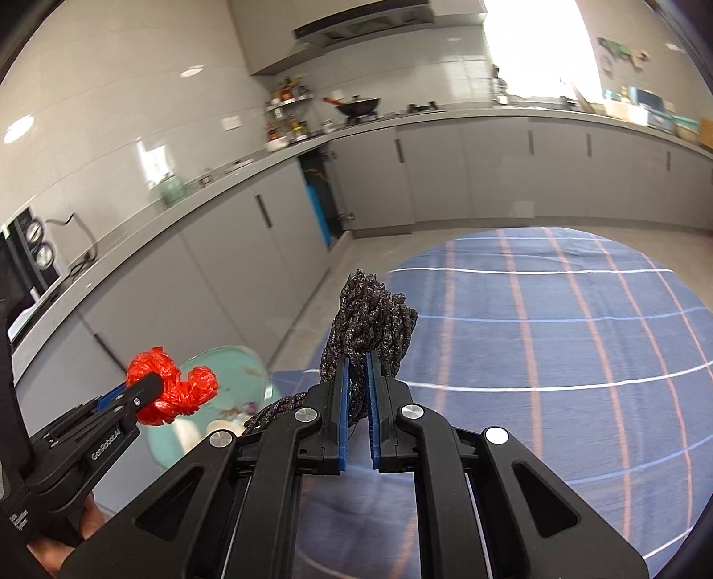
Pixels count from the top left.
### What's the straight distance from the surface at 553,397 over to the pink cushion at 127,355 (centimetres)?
This photo doesn't show any pink cushion.

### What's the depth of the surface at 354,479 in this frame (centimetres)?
18.1 centimeters

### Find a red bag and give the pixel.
178,392

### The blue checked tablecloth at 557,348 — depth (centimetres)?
22.6 centimeters

